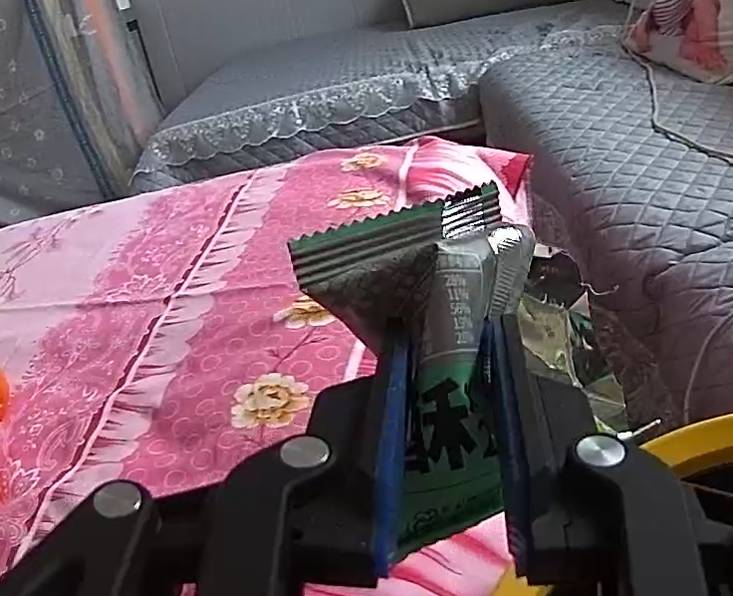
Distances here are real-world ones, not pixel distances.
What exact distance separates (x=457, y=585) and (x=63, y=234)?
2.125 ft

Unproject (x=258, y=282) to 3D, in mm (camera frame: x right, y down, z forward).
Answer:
(-86, -11, 485)

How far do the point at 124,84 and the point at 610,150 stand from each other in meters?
1.794

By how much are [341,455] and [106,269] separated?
578mm

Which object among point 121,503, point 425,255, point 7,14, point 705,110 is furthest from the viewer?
point 7,14

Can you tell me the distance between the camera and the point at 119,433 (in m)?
0.386

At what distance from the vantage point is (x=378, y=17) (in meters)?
2.293

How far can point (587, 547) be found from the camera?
2.79 inches

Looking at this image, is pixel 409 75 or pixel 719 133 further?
pixel 409 75

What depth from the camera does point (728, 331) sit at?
19.40 inches

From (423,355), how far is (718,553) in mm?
64

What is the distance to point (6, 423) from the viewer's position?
1.402 feet

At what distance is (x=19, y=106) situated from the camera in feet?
6.401

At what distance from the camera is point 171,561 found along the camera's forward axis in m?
0.075

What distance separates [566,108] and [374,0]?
5.071 feet

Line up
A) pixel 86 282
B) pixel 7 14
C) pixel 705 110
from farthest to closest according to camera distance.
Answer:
pixel 7 14, pixel 705 110, pixel 86 282

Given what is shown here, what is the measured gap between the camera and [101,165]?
207.1 centimetres

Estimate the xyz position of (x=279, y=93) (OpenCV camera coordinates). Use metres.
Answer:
(-0.248, -0.549, 1.600)

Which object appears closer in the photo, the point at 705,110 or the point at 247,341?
the point at 247,341

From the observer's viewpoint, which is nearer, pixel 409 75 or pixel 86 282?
pixel 86 282

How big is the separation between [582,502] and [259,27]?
2555 millimetres

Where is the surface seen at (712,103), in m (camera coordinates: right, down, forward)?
(0.603, -0.324, 0.907)

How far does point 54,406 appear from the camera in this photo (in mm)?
429
